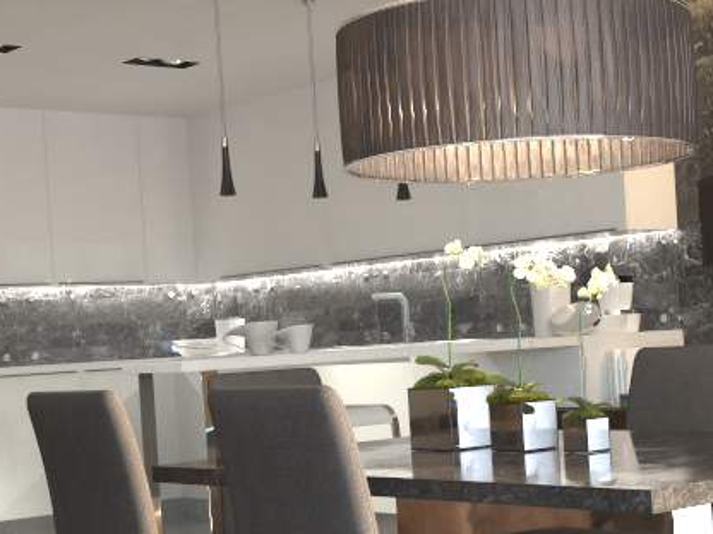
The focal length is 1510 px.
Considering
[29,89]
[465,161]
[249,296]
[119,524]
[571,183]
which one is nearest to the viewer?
[119,524]

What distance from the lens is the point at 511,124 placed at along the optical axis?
3014 mm

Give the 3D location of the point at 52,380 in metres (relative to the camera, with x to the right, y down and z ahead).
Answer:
(-1.72, 0.66, 8.75)

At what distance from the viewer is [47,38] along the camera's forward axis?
23.5 feet

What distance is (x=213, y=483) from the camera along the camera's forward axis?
3.45m

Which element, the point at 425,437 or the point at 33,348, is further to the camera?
the point at 33,348

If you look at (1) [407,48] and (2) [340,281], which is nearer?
(1) [407,48]

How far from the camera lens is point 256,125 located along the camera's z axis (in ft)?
29.9

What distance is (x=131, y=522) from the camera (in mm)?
2954

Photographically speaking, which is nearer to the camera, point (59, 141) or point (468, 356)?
point (468, 356)

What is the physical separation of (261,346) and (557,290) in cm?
262

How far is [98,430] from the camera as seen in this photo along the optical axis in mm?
2971

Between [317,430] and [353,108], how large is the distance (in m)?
1.04

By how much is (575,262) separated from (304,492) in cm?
517

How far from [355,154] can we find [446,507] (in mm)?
868

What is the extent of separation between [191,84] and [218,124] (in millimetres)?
931

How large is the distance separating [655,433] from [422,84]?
3.71 feet

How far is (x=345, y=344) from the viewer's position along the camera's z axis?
900cm

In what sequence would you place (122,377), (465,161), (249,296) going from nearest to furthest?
(465,161), (122,377), (249,296)

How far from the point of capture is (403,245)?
8.03 metres

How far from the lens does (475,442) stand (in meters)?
3.54

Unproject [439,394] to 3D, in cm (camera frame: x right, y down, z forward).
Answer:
(20, 30, 353)

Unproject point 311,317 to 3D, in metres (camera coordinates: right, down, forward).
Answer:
(-0.27, 0.31, 9.26)
